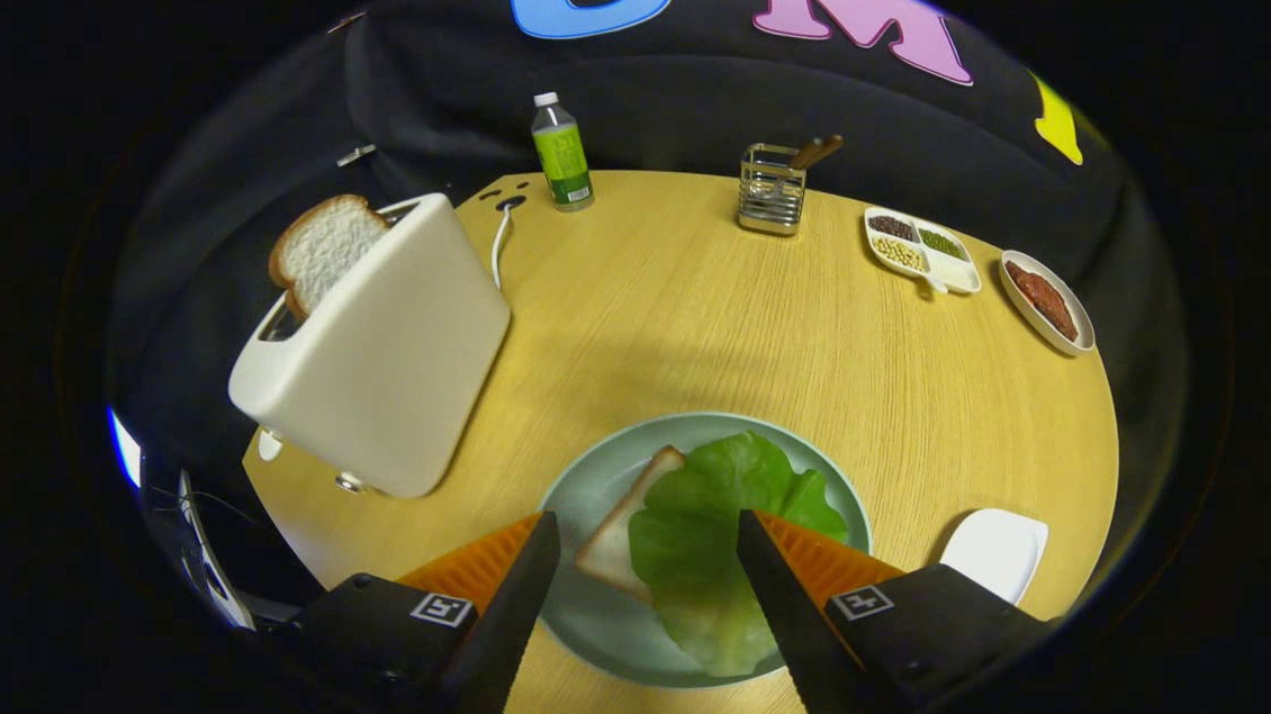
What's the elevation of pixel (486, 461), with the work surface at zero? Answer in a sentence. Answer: Its height is 0.0 cm.
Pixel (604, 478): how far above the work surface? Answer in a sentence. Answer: It's 2.4 cm up.
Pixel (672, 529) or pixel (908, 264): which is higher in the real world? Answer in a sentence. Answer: Pixel (672, 529) is higher.
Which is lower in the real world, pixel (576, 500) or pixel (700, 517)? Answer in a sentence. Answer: It's pixel (576, 500).
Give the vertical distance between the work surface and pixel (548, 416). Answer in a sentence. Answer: Its height is 0.0 cm.
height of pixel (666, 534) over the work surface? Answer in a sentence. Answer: It's 4.5 cm up.
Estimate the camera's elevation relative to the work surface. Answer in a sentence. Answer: The camera is at 24.4 cm.
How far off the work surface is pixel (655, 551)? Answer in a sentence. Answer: It's 4.4 cm up.
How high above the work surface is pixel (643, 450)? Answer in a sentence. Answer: Its height is 3.0 cm.
